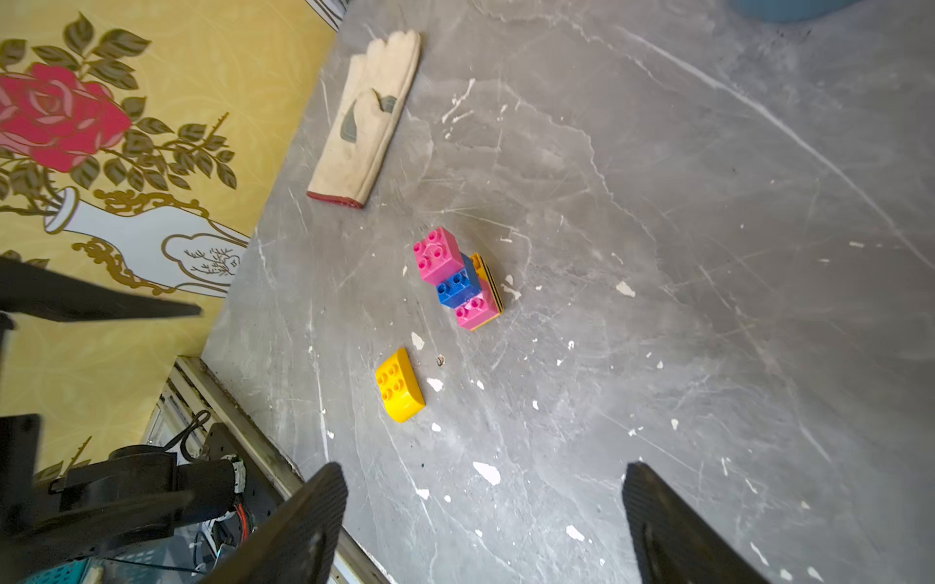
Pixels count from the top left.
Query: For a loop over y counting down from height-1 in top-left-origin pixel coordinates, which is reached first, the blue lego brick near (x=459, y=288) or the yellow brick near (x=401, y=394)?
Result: the yellow brick
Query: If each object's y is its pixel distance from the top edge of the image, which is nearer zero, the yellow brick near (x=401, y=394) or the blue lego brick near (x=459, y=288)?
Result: the blue lego brick
